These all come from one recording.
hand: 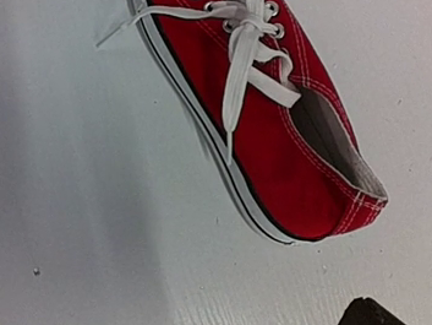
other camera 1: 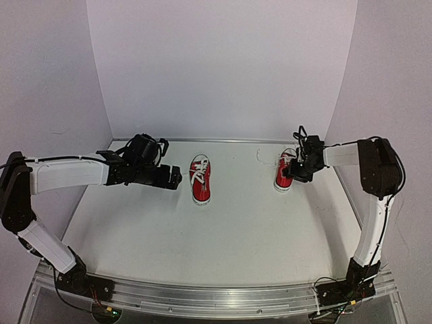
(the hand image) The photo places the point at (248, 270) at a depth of 25 cm.
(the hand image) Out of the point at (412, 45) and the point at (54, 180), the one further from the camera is the point at (412, 45).
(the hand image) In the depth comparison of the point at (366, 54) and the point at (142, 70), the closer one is the point at (142, 70).
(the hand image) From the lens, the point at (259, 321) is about 24 cm away.
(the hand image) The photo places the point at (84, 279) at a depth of 22 cm.
